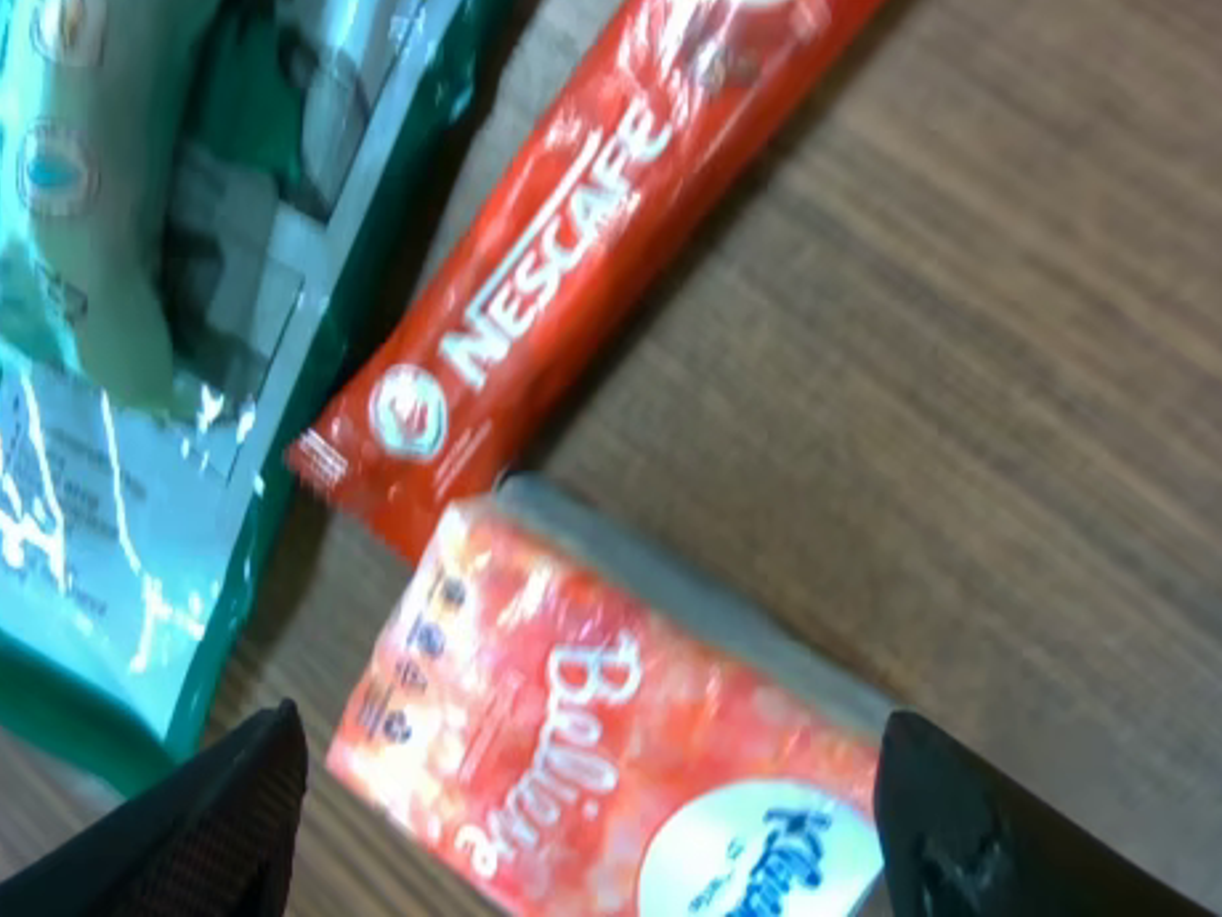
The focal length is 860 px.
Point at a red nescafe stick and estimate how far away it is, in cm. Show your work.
Location: (599, 227)
Edge pixels: (522, 150), (666, 267)
Apparent size = sqrt((666 - 522)**2 + (267 - 150)**2) = 186 px
True size ~ 2.7 cm
Depth = focal length * true size / apparent size = 860 * 2.7 / 186 = 12.5 cm
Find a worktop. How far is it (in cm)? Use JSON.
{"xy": [1130, 309], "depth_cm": 11.2}
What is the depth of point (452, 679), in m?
0.122
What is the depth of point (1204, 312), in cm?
11.0
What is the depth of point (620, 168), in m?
0.121
